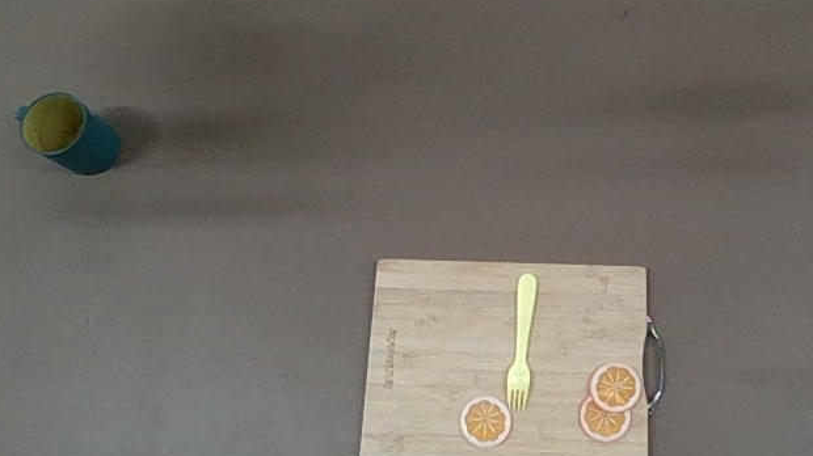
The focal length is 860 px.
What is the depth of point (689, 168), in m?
1.113
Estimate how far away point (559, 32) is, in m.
1.190
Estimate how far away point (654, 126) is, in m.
1.144
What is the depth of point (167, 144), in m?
1.144
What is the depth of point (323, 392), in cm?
102.7
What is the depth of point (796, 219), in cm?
108.8
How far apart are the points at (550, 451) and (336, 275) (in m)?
0.335
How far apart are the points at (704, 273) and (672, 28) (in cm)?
34.0
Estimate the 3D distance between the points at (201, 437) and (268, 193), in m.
0.300
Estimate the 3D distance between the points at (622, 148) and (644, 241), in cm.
12.6
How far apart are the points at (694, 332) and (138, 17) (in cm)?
86.2
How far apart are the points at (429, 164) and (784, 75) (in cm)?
49.0
